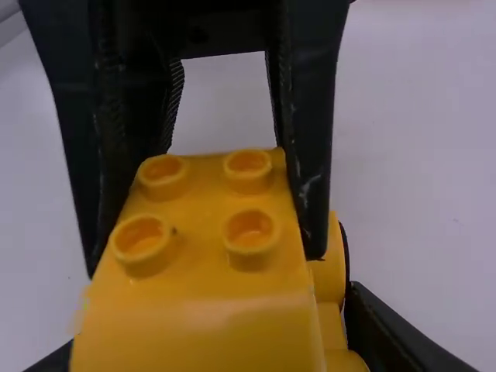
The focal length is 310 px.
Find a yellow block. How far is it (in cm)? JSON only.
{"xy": [202, 286], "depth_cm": 4.5}
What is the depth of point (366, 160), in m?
0.159
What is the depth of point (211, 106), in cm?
20.2
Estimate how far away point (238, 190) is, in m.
0.059
